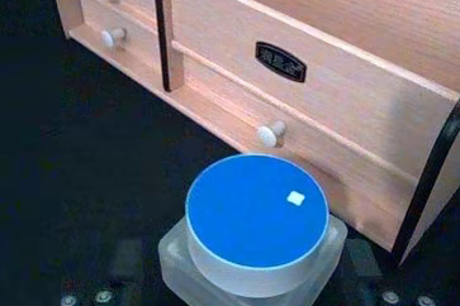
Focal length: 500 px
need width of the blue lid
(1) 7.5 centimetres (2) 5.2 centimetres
(2)

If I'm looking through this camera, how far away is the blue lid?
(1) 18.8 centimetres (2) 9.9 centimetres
(1)

